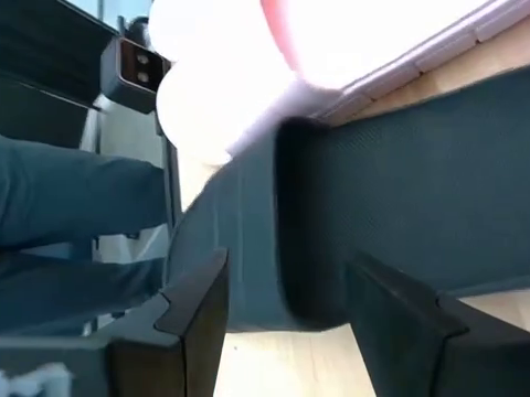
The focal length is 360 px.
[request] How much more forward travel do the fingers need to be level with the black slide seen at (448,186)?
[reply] 3.9 cm
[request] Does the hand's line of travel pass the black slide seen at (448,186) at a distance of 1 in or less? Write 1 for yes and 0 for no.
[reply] 0
